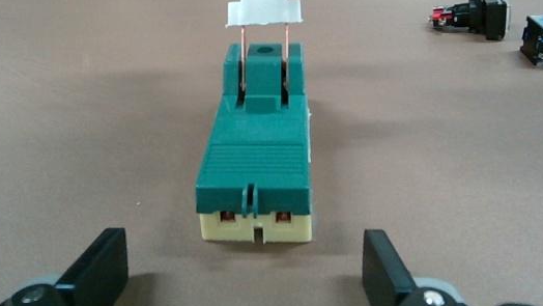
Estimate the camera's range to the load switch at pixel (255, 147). 6.6 in
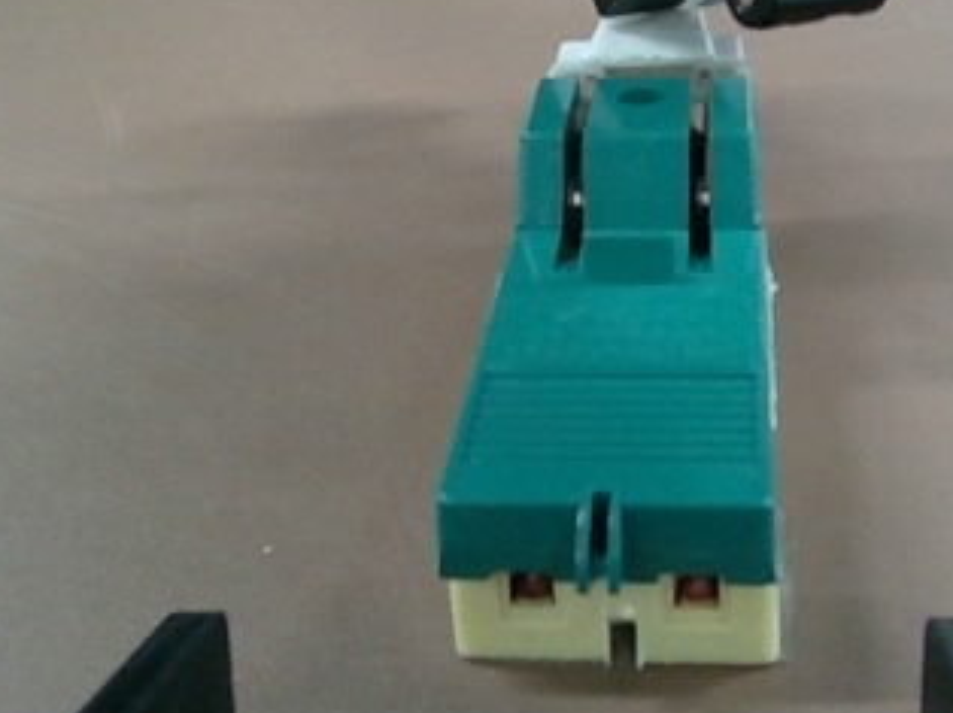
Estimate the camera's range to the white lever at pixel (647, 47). 9.3 in
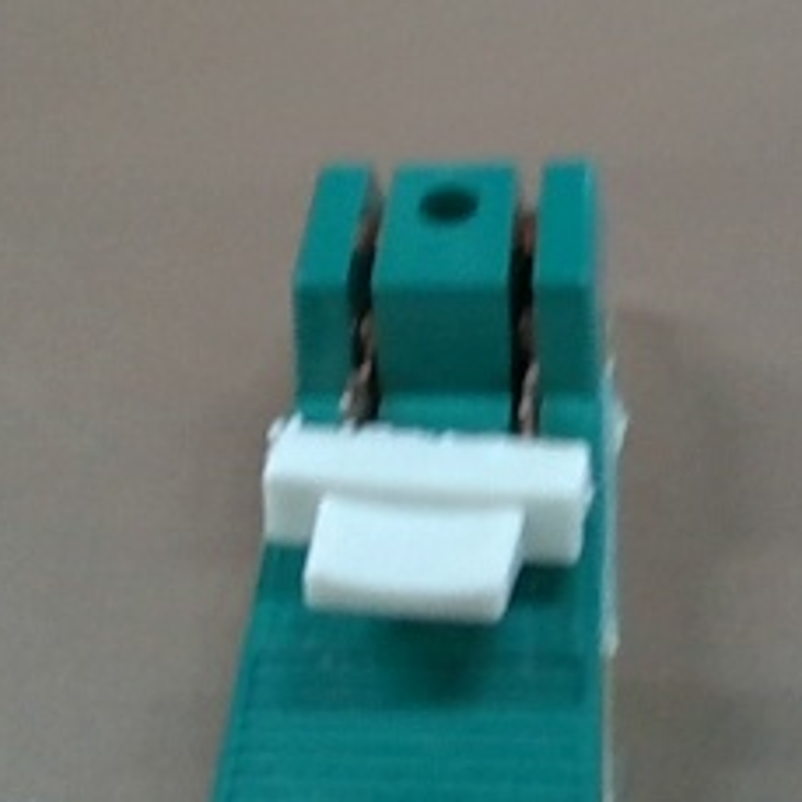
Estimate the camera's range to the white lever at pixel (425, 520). 6.1 in
